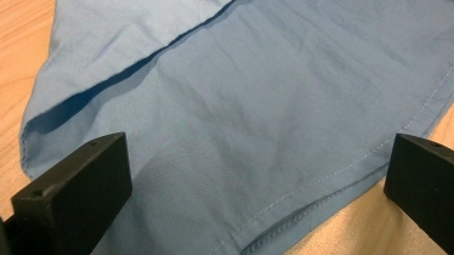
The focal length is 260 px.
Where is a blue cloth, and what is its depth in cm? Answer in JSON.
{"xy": [261, 97], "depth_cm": 11.2}
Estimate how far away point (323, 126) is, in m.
0.105
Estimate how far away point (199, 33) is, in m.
0.130
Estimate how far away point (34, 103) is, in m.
0.094
